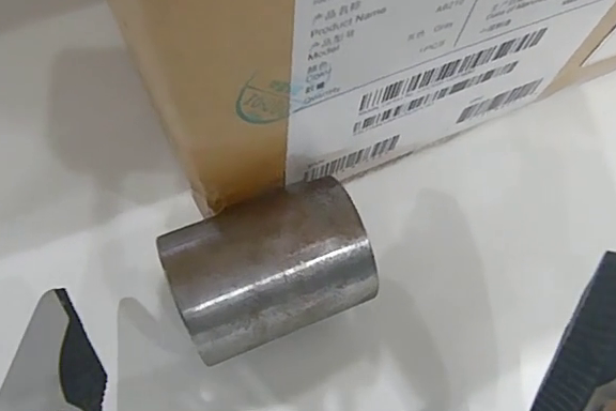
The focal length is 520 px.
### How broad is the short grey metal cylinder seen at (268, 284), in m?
About 0.052 metres.

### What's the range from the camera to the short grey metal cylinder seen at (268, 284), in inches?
About 5.3 inches.

